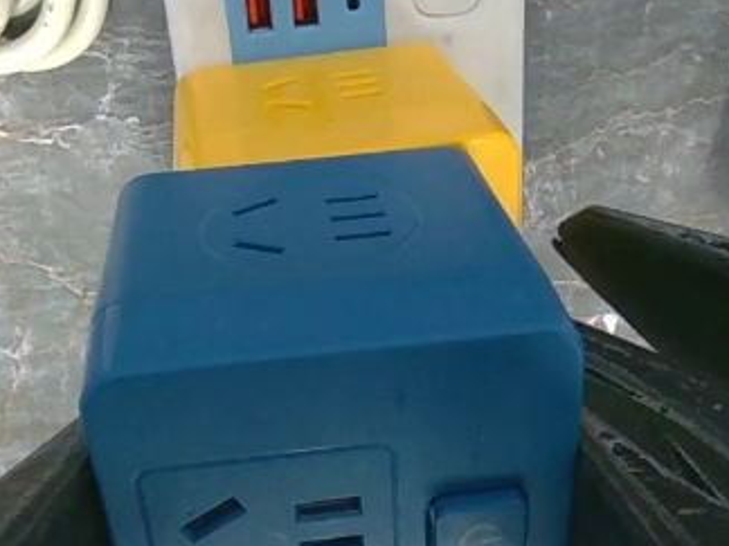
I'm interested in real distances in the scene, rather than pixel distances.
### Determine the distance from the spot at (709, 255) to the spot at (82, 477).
Approximately 111 millimeters

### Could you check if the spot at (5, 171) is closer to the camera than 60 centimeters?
Yep

